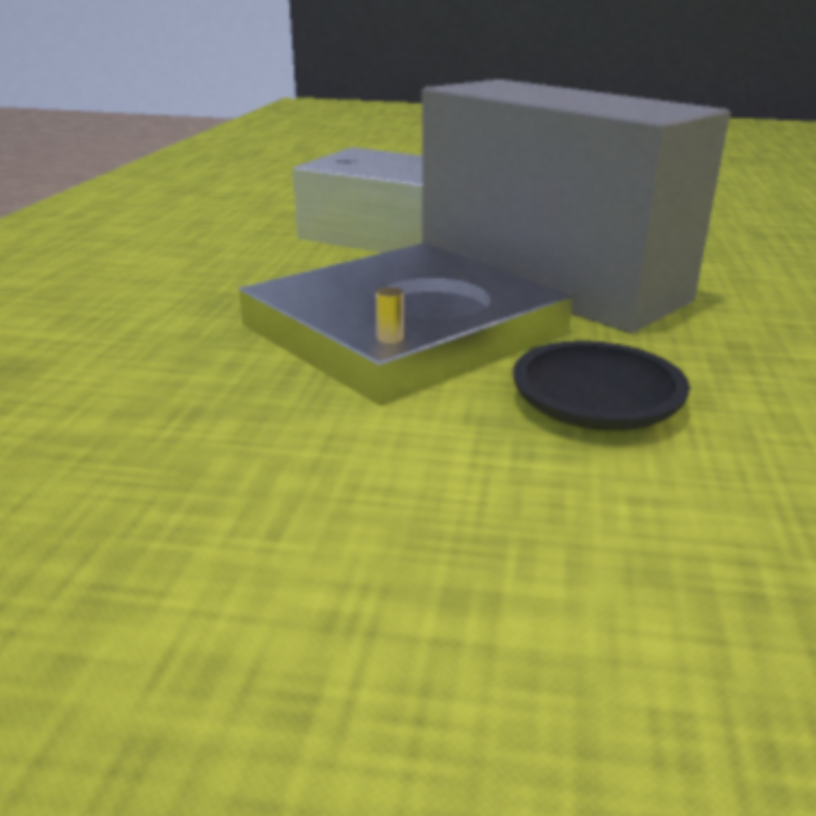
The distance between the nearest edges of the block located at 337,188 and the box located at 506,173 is 0.2 inches.
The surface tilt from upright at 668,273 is 0 deg.
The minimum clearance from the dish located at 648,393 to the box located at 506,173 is 1.2 inches.
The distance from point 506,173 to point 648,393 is 4.4 inches.
